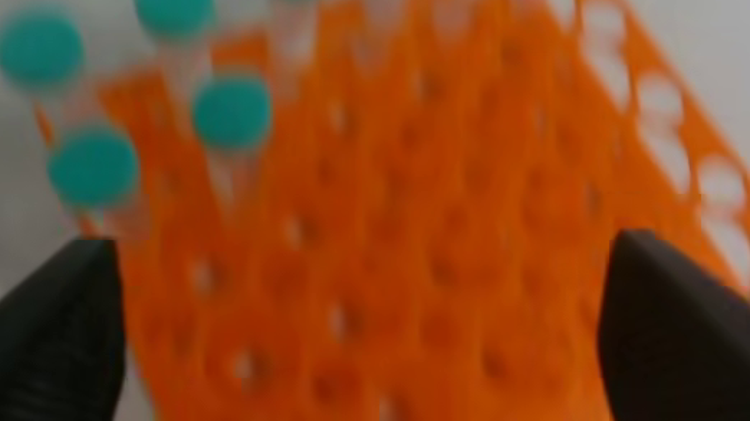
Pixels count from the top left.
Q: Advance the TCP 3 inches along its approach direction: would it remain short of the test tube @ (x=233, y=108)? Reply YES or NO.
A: YES
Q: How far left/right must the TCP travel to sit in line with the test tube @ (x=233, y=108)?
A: Maybe 34 millimetres left.
